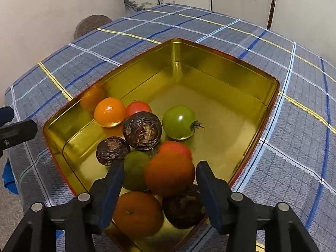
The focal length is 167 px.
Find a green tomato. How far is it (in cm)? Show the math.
Pixel: (179, 122)
Edge pixels: (165, 132), (194, 113)
Size in the image = √((194 − 165)² + (132 − 113)²) = 35 px
Physical size ≈ 3.6 cm
Distance = focal length × physical size ÷ size in the image = 167 × 3.6 ÷ 35 = 17.2 cm
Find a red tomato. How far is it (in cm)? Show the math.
Pixel: (138, 108)
Edge pixels: (126, 109), (149, 105)
Size in the image = √((149 − 126)² + (109 − 105)²) = 23 px
Physical size ≈ 2.6 cm
Distance = focal length × physical size ÷ size in the image = 167 × 2.6 ÷ 23 = 18.9 cm
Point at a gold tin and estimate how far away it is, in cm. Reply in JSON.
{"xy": [231, 62], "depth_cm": 20.3}
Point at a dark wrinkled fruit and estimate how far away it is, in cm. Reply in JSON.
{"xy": [184, 210], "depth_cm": 11.2}
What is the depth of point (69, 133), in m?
0.187
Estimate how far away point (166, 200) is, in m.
0.122
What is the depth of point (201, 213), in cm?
11.2
